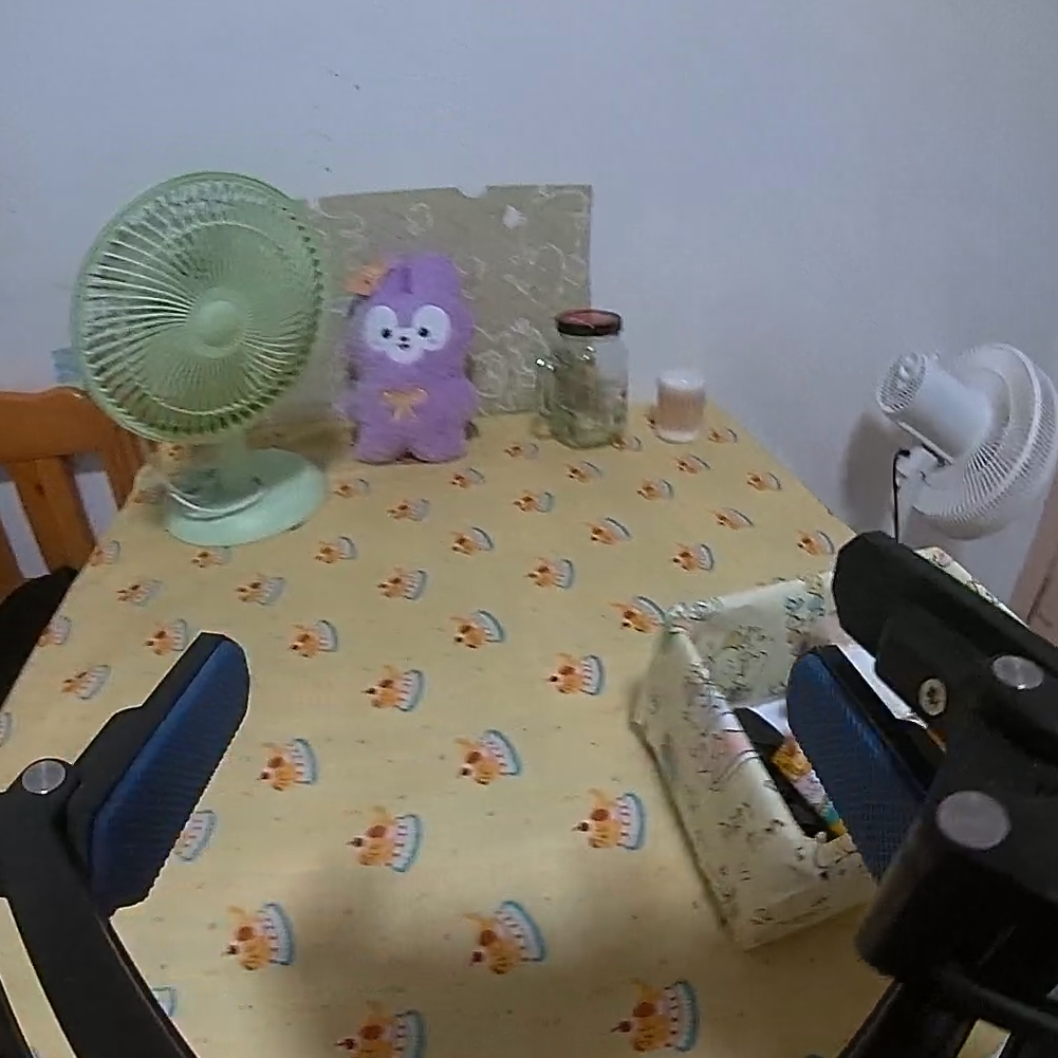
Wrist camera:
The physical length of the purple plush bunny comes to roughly 21.7 cm.
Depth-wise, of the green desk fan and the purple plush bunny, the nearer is the green desk fan.
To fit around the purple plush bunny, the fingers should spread 12.4 cm.
